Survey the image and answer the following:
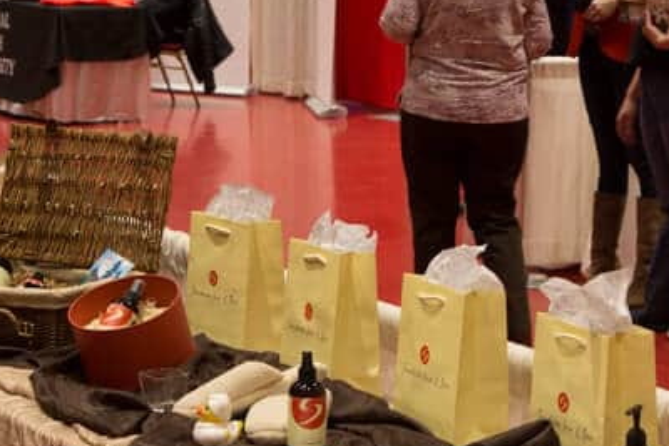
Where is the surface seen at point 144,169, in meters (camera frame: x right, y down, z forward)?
(-0.33, -0.09, 3.38)

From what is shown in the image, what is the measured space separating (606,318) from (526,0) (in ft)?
8.87

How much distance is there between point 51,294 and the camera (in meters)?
3.10

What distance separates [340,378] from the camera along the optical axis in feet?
9.17

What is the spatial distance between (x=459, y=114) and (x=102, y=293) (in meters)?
1.97

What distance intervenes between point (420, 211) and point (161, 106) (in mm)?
6556

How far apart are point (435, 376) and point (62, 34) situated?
7750 millimetres

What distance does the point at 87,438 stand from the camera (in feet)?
8.60

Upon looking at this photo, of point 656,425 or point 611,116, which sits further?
point 611,116

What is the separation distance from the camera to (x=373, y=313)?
2.79 meters

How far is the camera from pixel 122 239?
3398 millimetres

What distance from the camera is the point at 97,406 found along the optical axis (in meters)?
2.74

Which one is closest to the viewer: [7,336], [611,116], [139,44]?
[7,336]

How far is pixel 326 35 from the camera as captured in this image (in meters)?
11.2

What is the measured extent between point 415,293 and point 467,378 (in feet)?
0.48

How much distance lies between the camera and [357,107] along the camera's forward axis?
1136 cm

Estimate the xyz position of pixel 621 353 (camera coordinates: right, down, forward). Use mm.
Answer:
(332, 151, 2256)

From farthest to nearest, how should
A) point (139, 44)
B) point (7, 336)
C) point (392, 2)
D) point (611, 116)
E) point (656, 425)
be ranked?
point (139, 44), point (611, 116), point (392, 2), point (7, 336), point (656, 425)

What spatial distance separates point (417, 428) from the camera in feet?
8.42

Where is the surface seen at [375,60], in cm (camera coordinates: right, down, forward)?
(24, -93, 1127)

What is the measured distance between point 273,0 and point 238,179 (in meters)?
3.38

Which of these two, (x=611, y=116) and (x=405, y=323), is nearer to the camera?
(x=405, y=323)

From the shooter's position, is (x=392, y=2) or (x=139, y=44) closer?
(x=392, y=2)
